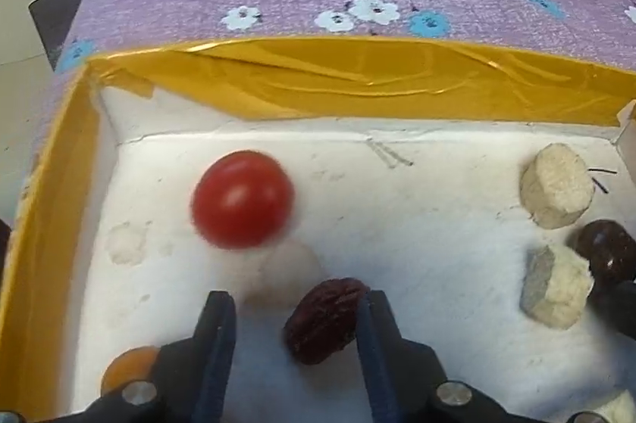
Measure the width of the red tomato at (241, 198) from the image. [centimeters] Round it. Around 3 cm, I'd say.
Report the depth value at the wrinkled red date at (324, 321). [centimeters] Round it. It's 13 cm away.
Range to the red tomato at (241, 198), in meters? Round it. It's 0.13 m away.
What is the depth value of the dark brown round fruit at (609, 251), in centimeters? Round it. Around 13 cm.
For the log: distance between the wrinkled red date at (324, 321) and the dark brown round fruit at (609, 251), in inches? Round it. 4 in
